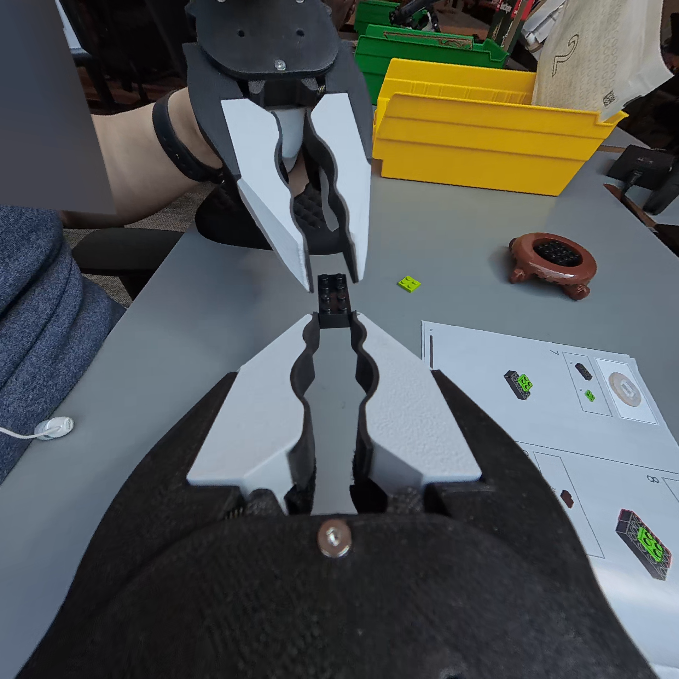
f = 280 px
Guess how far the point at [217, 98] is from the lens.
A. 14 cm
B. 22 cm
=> A.
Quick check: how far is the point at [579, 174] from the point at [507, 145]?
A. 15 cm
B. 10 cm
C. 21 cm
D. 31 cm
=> C.
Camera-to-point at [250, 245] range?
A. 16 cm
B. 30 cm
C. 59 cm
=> B.
